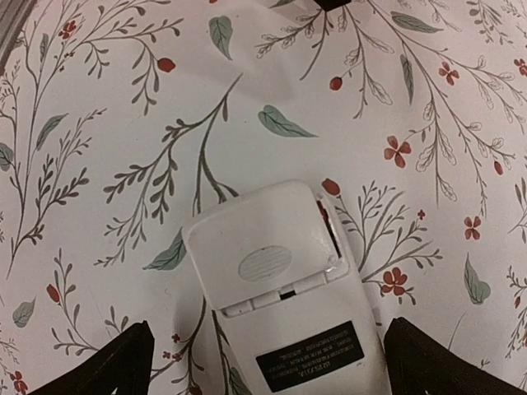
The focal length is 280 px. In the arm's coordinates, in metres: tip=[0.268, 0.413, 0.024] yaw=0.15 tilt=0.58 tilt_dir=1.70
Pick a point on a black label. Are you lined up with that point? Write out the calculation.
Black label: at (288, 366)
Going straight down, the gripper lands at: (268, 340)
Offset right in the picture ≈ 0.007 m
Offset up in the picture ≈ -0.009 m
Picture right, in the arm's axes = (cos(yaw), sin(yaw)) = (cos(0.15), sin(0.15)) = (0.989, 0.149)
Picture up, in the arm's axes = (-sin(yaw), cos(yaw)) = (-0.149, 0.989)
Move = offset right · picture right + offset up · picture up = 0.007 · (0.989, 0.149) + (-0.009) · (-0.149, 0.989) = (0.008, -0.008) m
New position = tip + move = (0.268, 0.413) + (0.008, -0.008) = (0.276, 0.405) m
Length of the move = √(0.008² + (-0.008)²) = 0.011 m
Lined up (within 0.02 m)? 0.011 < 0.02, so yes
